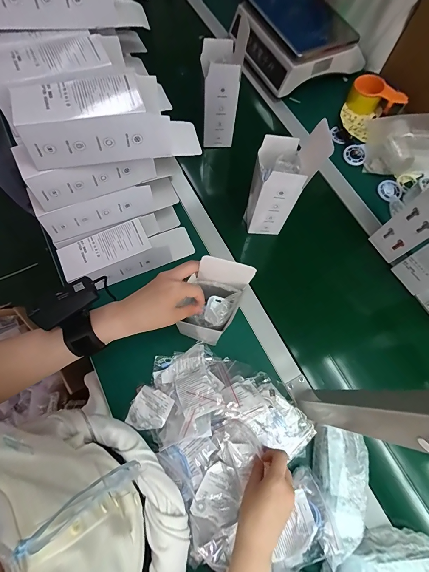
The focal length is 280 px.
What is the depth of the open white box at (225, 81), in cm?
62.5
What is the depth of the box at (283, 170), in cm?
54.7
